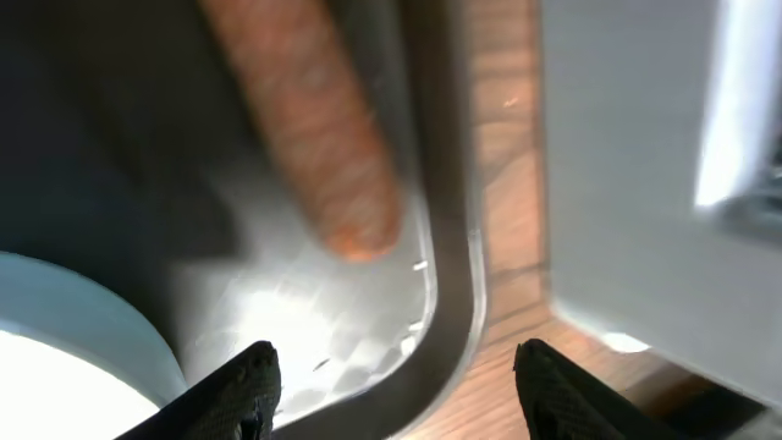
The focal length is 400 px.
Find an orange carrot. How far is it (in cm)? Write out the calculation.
Location: (320, 135)
Opposite edges: (264, 139), (363, 93)
Size in the image = √((363 - 264)² + (139 - 93)²) = 109 px
Physical size ≈ 2.6 cm
Distance = focal length · physical size / size in the image = 400 · 2.6 / 109 = 9.5 cm
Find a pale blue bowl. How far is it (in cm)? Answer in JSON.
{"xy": [73, 330], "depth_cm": 8.6}
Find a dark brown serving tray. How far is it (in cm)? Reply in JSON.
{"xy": [446, 293], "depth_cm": 14.5}
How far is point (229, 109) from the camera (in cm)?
10.4
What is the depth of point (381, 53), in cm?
11.5
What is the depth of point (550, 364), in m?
0.078
